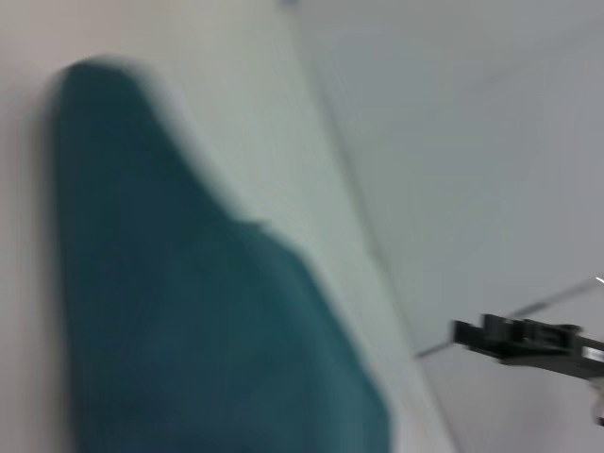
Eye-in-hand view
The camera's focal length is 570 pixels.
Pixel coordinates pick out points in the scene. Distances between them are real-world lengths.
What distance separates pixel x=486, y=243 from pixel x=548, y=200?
Roughly 0.106m.
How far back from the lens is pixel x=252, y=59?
Roughly 0.785m.
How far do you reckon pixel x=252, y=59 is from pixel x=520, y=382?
Roughly 0.577m.
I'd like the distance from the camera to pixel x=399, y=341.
Roughly 0.829m.
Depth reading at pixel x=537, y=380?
Roughly 0.793m.
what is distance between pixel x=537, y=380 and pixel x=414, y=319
Roughly 0.188m.
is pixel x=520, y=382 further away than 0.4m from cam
Yes.
